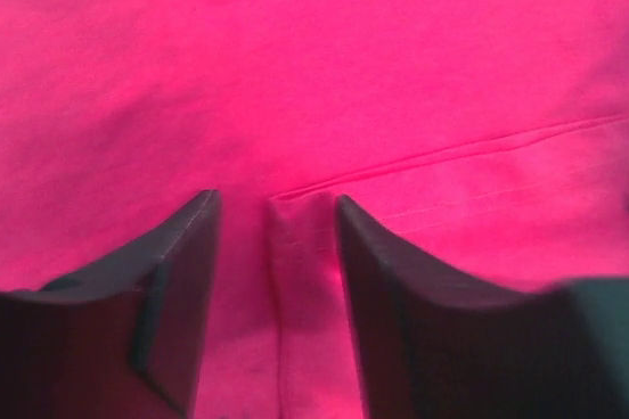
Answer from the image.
gripper has to go left to reach the cloth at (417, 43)? True or false?

false

Tell me whether the jaws would still fall short of the cloth once pushed 10cm along their axis. True or false?

false

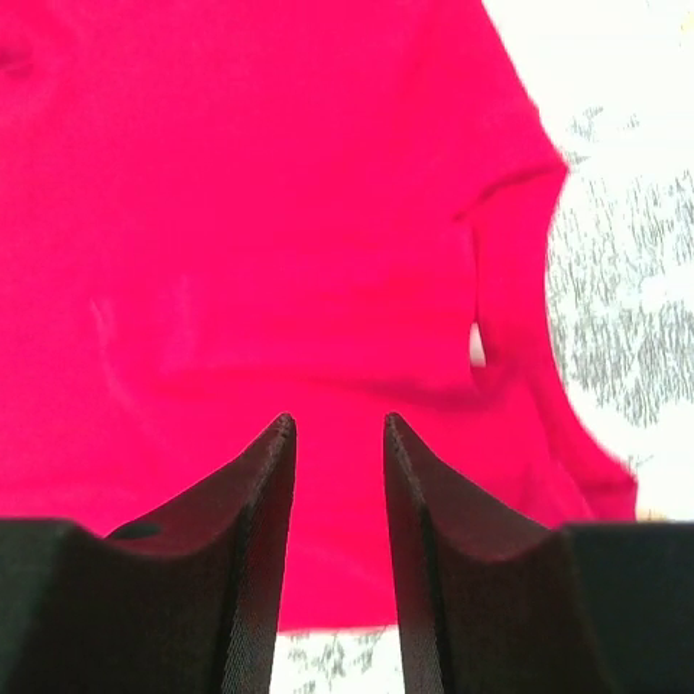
gripper has to go left to reach the cloth at (180, 223)? True or false?

true

Tell me whether the jaws would still fall short of the cloth at (180, 223) once pushed 5.5cm along their axis. True or false?

true

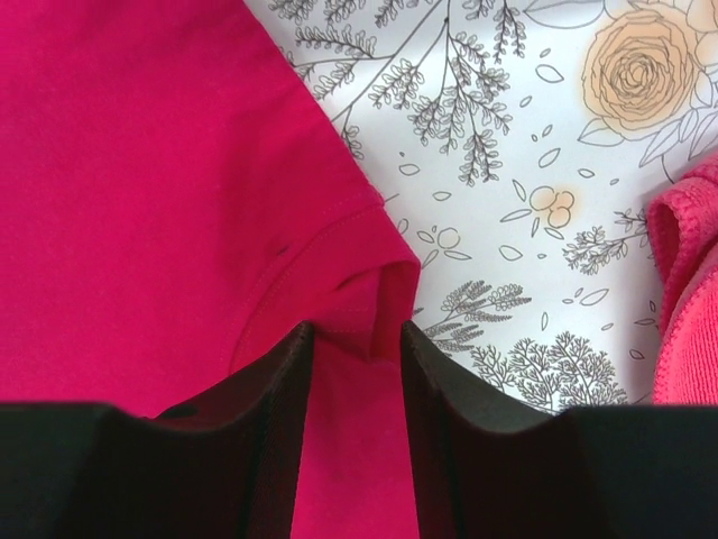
gripper has to go left to reach the cloth at (191, 213)? True or false?

true

Tell me whether the jaws would still fall short of the cloth at (191, 213) once pushed 1.6cm along their axis. True or false?

true

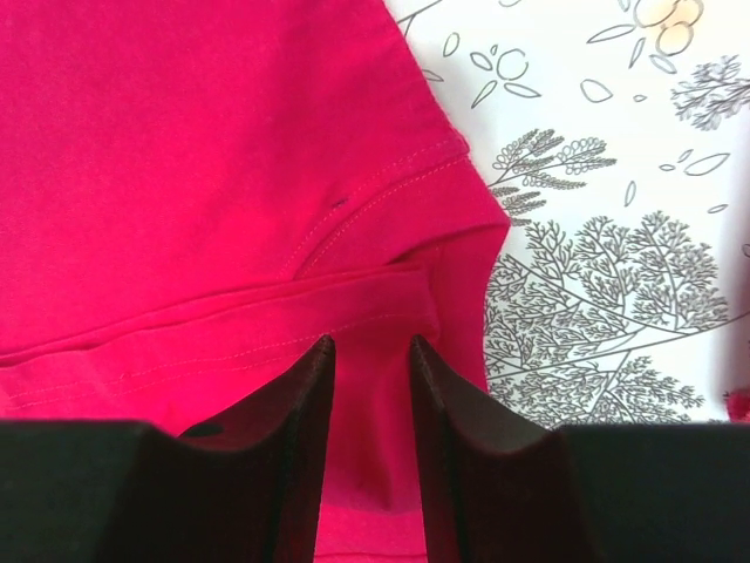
gripper has to go left to reach the cloth at (240, 181)? True or false?

true

Tell me whether the jaws would still fall short of the cloth at (240, 181) once pushed 10cm along their axis. True or false?

false

